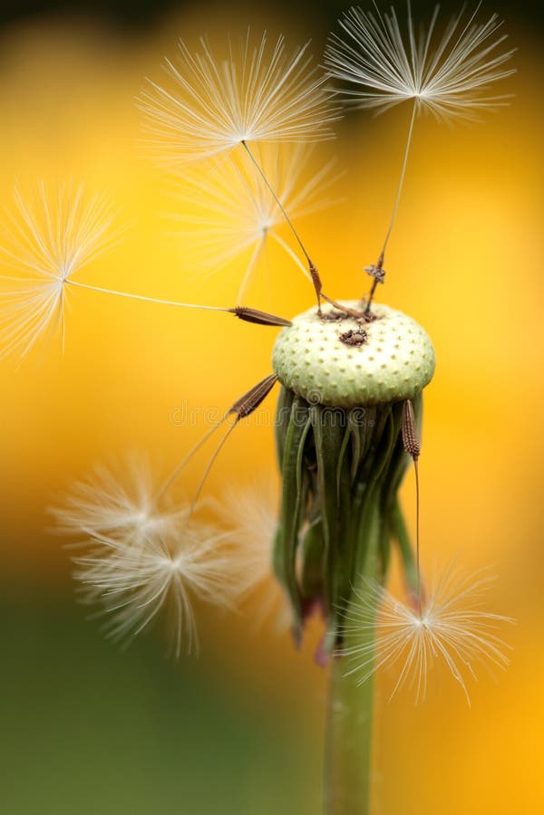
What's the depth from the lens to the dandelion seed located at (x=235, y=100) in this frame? The camera is 3.9 inches from the dandelion seed located at (x=235, y=100).
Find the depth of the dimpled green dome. The depth is 3.3 inches.
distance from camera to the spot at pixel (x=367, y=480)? About 3.6 inches from the camera.
